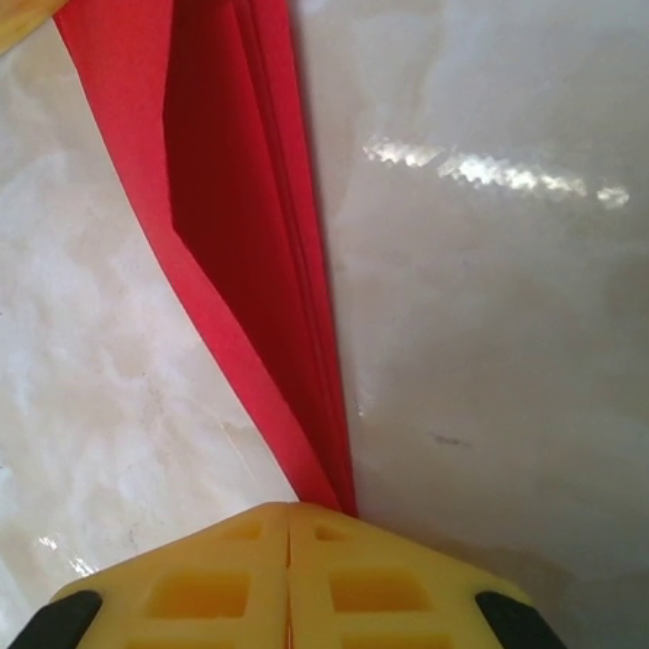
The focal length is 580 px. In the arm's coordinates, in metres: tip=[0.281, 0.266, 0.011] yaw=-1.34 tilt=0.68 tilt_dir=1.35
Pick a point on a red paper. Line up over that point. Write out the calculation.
Red paper: pixel (183, 56)
Going straight down, the gripper lands at: (302, 523)
Gap right in the picture ≈ -0.018 m
Gap up in the picture ≈ 0.074 m
Picture right, in the arm's axes = (cos(yaw), sin(yaw)) = (cos(-1.34), sin(-1.34)) = (0.229, -0.973)
Picture up, in the arm's axes = (-sin(yaw), cos(yaw)) = (0.973, 0.229)
Move = gap right × picture right + gap up × picture up = -0.018 × (0.229, -0.973) + 0.074 × (0.973, 0.229) = (0.068, 0.034) m
Target = tip + move = (0.281, 0.266) + (0.068, 0.034) = (0.349, 0.300) m
Distance to move = √(0.068² + 0.034²) = 0.076 m
Lined up before the move (within 0.02 m)? 0.076 ≥ 0.02, so no
